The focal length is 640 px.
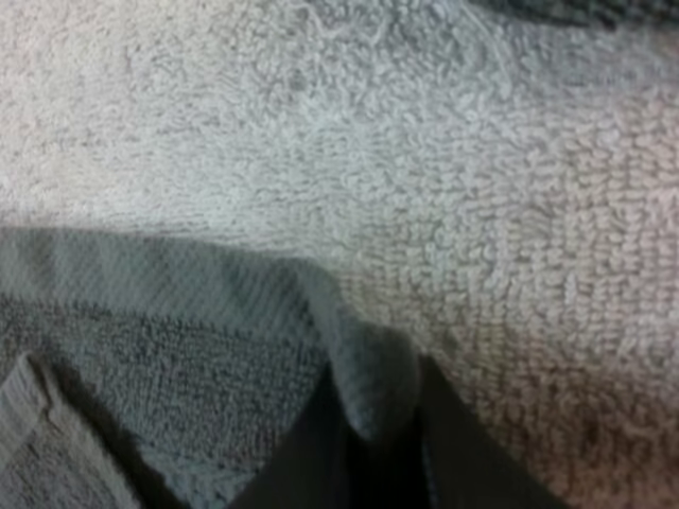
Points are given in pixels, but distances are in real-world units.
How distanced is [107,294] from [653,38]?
0.123 metres

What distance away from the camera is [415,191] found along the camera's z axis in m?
0.114

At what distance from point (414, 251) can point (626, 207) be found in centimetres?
3.6

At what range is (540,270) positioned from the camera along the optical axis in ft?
0.348

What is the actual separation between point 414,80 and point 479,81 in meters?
0.012

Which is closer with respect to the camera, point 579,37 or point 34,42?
point 579,37

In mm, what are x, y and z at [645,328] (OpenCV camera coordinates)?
(46, 10, 100)

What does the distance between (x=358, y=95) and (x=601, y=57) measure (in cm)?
4.1

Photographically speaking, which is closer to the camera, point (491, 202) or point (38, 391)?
point (491, 202)

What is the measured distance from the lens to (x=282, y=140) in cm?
12.6

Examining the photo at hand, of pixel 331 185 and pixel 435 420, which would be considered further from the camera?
pixel 331 185

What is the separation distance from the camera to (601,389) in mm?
104

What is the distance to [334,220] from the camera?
12.3cm

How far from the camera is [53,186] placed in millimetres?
160

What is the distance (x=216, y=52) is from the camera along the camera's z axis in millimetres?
130

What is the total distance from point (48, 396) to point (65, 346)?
14 mm

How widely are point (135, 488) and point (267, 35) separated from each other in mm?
106

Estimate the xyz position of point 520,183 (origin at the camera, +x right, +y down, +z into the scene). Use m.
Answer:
(0.028, -0.013, 0.105)

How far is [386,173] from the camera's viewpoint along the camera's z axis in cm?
11.7

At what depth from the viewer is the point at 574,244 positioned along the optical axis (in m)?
0.103

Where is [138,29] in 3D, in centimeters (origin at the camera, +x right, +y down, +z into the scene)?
(-4.4, -5.0, 13.9)
